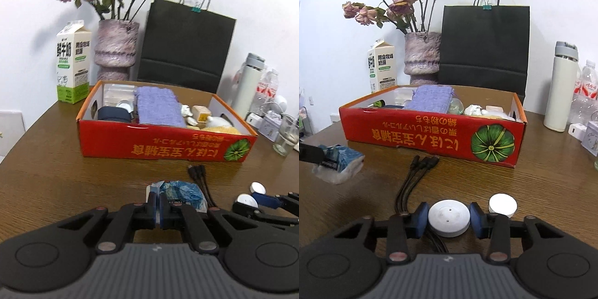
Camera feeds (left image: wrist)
### Tell me how far into the scene the milk carton at pixel (73, 62) sits, measured from the camera.
364 millimeters

### Is the distance from the camera to the spot at pixel (100, 77) smaller than the distance from the camera to the spot at pixel (253, 161)?
no

### Estimate the distance from the camera to the spot at pixel (18, 167).
231 millimeters

